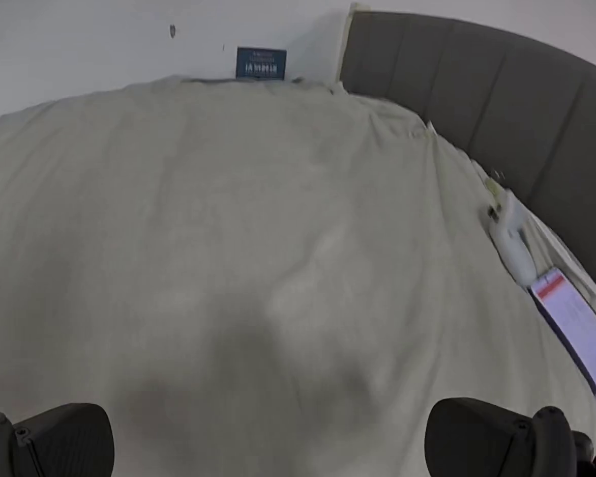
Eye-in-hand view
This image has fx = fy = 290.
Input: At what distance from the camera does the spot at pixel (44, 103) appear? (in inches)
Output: approx. 23.8 inches
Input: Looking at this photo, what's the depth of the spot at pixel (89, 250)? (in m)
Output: approx. 0.212 metres
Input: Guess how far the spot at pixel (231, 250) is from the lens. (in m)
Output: approx. 0.243 metres
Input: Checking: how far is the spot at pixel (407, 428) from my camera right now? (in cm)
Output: approx. 15.2 centimetres
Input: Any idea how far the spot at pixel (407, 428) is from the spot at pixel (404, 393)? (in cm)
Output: approx. 2.5 centimetres
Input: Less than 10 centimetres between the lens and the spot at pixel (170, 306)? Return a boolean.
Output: false
